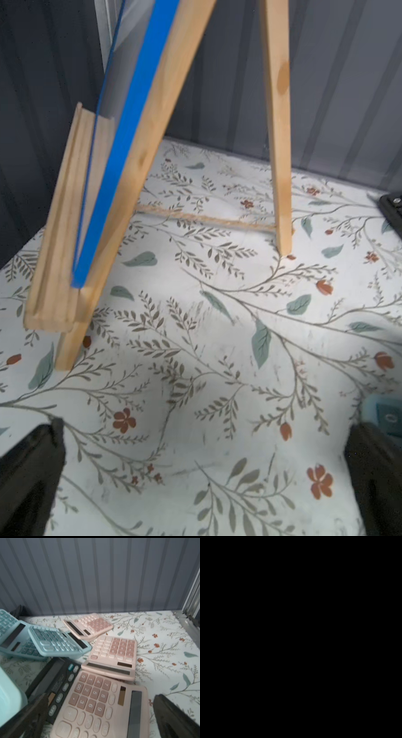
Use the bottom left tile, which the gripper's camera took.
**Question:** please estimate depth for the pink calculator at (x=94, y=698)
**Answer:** 0.215 meters or so.

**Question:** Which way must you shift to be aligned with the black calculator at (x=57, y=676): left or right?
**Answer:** Left, no doubt.

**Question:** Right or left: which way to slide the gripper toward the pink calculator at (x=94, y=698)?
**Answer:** Left, I think.

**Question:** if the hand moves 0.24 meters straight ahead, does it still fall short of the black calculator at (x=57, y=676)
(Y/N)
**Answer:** N

